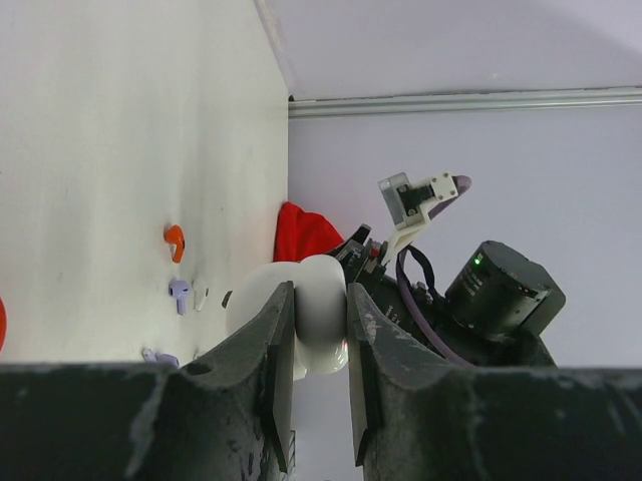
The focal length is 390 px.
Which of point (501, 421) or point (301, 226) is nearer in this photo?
point (501, 421)

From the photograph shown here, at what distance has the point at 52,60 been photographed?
196 millimetres

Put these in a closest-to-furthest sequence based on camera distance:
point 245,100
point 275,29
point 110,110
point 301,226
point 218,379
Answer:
point 218,379, point 110,110, point 245,100, point 275,29, point 301,226

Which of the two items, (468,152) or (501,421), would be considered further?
(468,152)

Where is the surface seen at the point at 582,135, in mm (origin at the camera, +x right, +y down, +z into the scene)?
(558, -228, 846)

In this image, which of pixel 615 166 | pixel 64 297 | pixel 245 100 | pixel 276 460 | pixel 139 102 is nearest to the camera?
pixel 276 460

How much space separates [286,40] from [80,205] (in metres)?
0.58

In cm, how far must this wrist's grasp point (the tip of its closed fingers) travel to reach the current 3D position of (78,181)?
15.8

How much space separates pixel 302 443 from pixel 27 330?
2.576 ft

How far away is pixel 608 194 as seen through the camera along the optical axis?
0.83 metres

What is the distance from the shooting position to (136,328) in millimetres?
268

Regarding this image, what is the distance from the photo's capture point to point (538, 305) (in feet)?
0.92

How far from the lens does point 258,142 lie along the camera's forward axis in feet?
1.97

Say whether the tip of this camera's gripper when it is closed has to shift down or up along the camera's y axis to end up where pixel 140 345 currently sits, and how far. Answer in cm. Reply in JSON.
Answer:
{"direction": "down", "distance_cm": 5.5}

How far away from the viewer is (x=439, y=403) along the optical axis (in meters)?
0.04

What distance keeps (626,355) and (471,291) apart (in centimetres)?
76.4

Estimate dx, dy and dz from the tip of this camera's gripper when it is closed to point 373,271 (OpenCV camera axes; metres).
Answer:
(0.037, 0.004, 0.140)

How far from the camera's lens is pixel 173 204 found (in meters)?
0.33

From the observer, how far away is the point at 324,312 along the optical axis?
140mm

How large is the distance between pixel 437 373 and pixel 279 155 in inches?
28.38

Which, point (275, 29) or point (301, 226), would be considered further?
point (301, 226)

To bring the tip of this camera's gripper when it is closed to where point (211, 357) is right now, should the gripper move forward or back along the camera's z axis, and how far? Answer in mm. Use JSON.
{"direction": "back", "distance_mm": 67}

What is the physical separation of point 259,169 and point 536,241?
613 millimetres

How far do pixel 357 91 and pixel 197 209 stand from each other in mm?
611

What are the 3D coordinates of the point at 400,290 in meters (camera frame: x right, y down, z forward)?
(0.059, 0.040, 0.313)

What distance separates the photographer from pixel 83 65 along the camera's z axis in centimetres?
21.9

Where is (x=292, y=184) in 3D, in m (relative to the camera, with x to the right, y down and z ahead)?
(-0.080, -0.126, 0.902)
